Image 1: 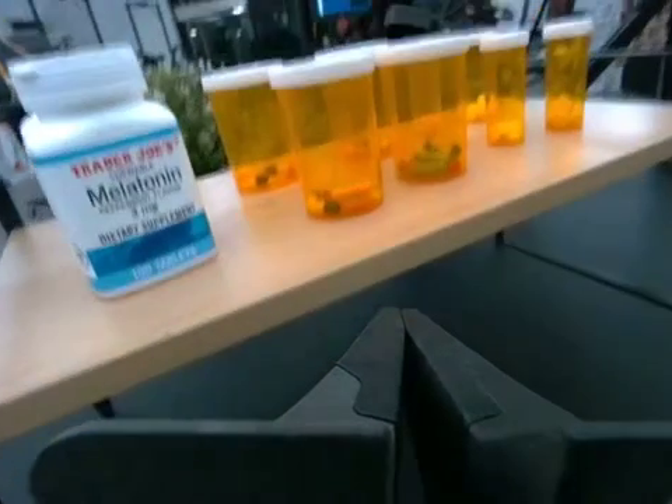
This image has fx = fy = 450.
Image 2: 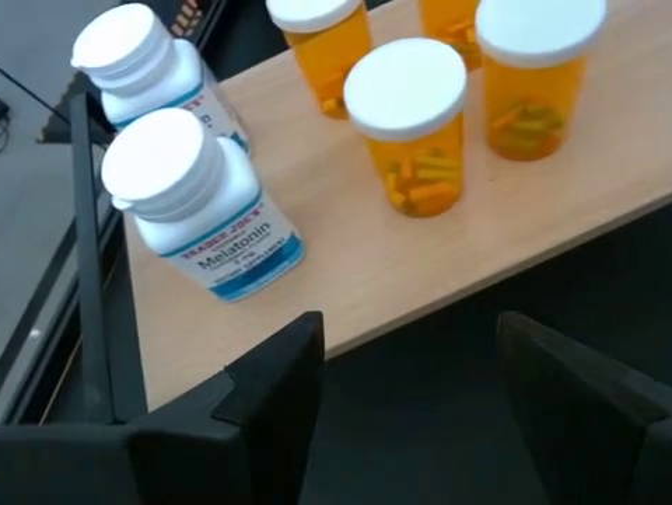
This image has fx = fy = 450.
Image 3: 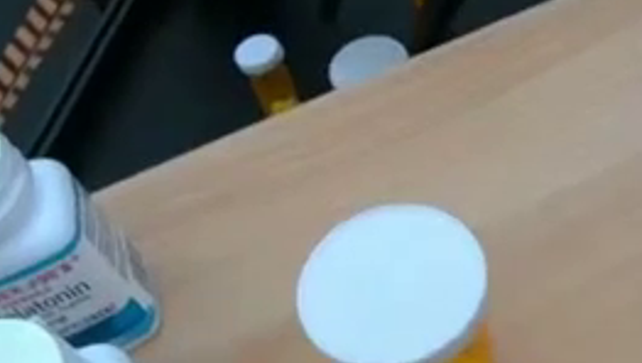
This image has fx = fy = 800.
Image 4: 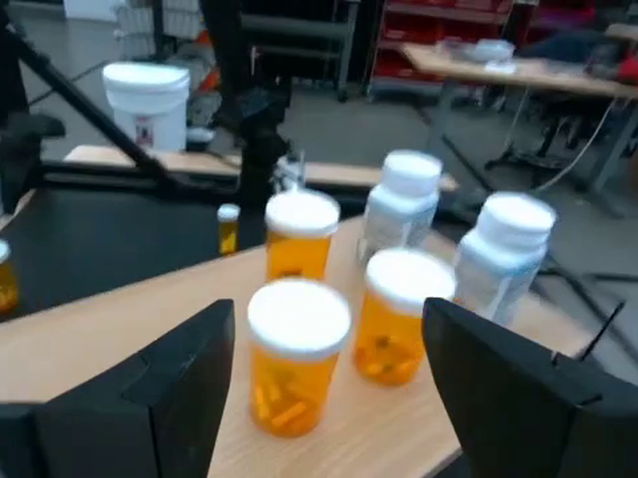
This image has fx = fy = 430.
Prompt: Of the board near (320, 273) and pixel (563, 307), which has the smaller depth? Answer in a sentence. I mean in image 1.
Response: When the board near (320, 273) and pixel (563, 307) are compared by distance to the camera, the closer is the board near (320, 273).

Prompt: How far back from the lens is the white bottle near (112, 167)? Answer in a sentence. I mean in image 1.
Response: In camera coordinates, the white bottle near (112, 167) has a depth of 155 millimeters.

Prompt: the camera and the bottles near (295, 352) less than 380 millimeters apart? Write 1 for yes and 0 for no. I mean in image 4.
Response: 1

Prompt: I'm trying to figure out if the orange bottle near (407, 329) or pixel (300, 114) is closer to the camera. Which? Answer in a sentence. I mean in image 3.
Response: Between the orange bottle near (407, 329) and pixel (300, 114), the one that comes first in depth is the orange bottle near (407, 329).

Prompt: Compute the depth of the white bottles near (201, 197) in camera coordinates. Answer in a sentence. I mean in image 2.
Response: The white bottles near (201, 197) sits 161 millimeters from the camera.

